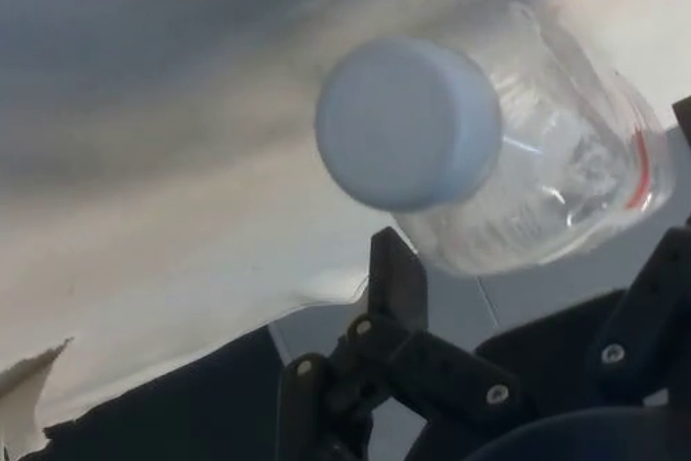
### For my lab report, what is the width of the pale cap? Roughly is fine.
4 centimeters

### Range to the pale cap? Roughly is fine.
15 centimeters

